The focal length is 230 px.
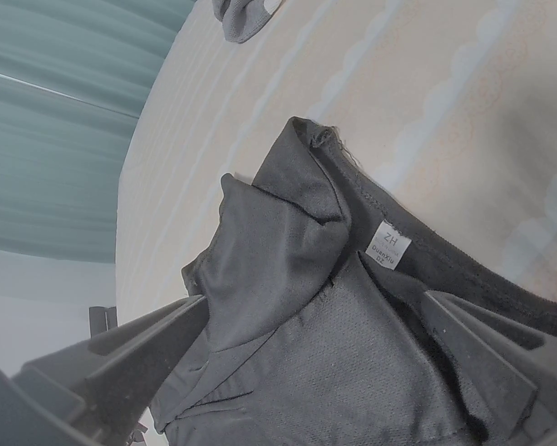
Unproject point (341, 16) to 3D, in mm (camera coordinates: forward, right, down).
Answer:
(147, 50, -175)

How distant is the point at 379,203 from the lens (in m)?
0.121

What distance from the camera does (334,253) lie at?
0.129 meters

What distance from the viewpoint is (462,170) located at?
9.0 cm

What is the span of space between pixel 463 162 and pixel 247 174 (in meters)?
0.180

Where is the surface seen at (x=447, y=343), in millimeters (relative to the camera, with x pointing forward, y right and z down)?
(68, 58, 46)

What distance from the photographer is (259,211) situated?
186mm

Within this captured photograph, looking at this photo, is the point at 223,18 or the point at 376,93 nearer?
the point at 376,93

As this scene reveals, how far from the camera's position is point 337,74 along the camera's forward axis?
150mm

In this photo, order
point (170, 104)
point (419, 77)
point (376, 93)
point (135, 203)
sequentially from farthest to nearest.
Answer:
1. point (135, 203)
2. point (170, 104)
3. point (376, 93)
4. point (419, 77)

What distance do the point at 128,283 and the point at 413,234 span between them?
2.791 ft

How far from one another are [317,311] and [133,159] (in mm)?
1134

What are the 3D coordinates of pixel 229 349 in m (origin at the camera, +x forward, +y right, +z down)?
(0.204, -0.045, 0.114)

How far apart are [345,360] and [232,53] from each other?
384mm

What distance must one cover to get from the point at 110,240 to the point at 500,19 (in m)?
2.770

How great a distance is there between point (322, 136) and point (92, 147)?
187.7 centimetres

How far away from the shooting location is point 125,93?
119.2 centimetres

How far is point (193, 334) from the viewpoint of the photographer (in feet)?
0.300

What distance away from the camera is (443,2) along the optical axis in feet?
0.276

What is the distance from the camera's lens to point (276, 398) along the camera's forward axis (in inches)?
6.23

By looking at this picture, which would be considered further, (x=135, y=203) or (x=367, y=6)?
(x=135, y=203)

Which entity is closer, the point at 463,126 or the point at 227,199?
the point at 463,126

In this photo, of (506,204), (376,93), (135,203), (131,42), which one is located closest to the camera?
(506,204)
